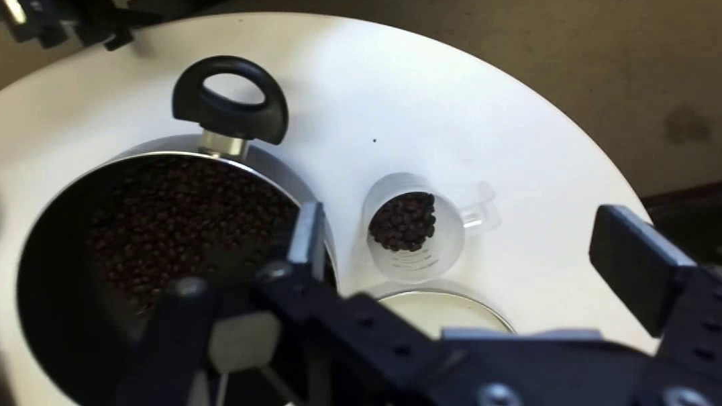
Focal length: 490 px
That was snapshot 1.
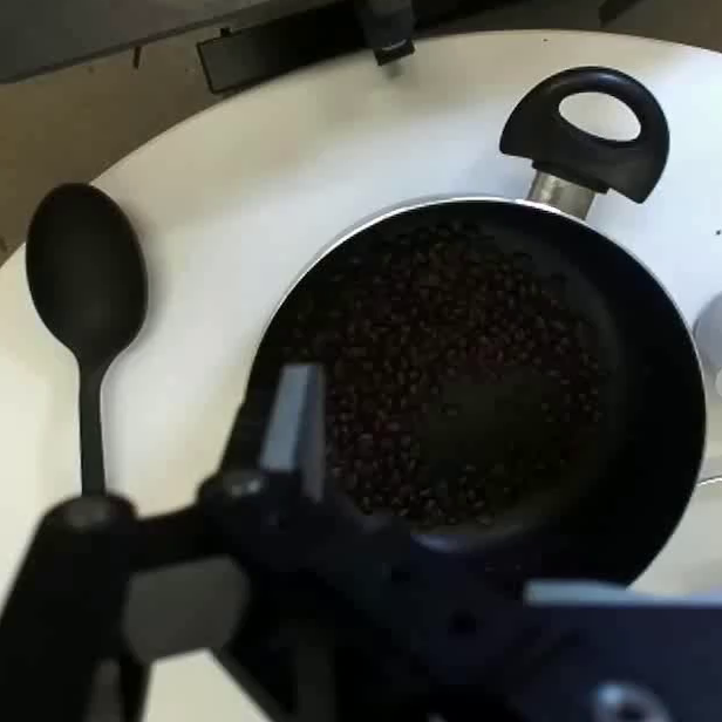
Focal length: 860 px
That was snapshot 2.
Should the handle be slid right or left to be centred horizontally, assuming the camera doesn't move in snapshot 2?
Left.
